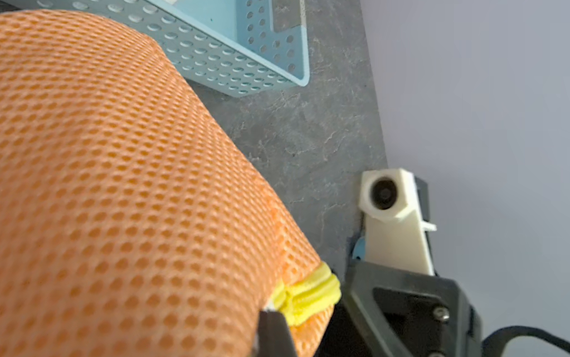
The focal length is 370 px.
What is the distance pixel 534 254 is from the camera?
693 millimetres

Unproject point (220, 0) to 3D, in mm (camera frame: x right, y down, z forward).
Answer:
(-70, -184, 389)

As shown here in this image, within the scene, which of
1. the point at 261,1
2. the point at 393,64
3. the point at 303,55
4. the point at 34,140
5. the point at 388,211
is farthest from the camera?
the point at 393,64

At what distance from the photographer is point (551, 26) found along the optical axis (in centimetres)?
67.0

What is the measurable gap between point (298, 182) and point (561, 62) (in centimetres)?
51.6

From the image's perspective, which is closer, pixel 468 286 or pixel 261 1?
pixel 261 1

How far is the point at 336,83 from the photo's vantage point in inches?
24.85

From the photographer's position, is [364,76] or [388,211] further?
[364,76]

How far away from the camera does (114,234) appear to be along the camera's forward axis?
65 mm

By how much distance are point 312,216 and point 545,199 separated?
43.1 centimetres

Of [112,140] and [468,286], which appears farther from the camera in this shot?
[468,286]

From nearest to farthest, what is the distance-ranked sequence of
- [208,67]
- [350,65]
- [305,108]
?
[208,67], [305,108], [350,65]

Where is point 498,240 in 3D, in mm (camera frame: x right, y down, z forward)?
(365, 93, 718)

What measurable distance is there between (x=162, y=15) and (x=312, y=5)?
42.5 centimetres

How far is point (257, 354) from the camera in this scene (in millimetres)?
84

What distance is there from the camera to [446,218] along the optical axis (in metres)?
0.759

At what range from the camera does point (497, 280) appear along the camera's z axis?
721 millimetres

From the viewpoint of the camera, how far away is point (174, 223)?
72 mm

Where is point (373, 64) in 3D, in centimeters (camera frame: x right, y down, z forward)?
(19.2, -23.7, 82.5)

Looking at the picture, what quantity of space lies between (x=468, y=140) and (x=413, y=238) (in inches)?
22.04

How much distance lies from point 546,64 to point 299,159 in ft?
1.607

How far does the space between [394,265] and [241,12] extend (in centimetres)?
29.2

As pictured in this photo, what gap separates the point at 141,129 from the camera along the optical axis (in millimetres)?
80
